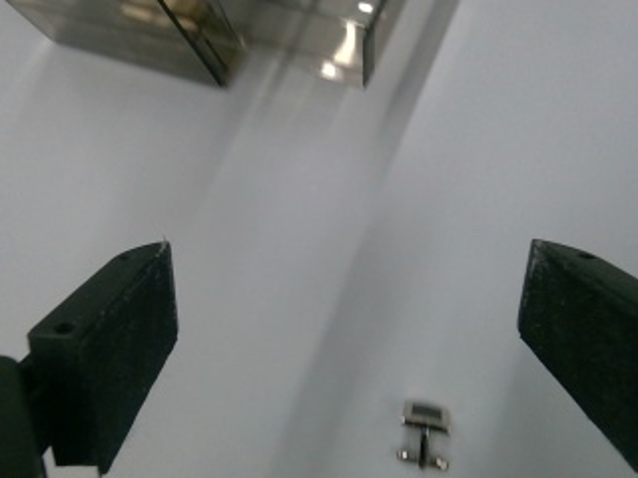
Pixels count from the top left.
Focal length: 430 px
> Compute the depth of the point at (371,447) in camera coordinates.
roughly 16.3 cm
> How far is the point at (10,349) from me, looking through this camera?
roughly 20.8 cm
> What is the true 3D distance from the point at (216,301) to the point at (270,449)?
roughly 6.5 cm
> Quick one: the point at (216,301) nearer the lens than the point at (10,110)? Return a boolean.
true
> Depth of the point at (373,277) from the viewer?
roughly 18.0 cm
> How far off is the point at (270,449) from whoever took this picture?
roughly 17.0 cm
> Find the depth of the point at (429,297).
roughly 17.3 cm
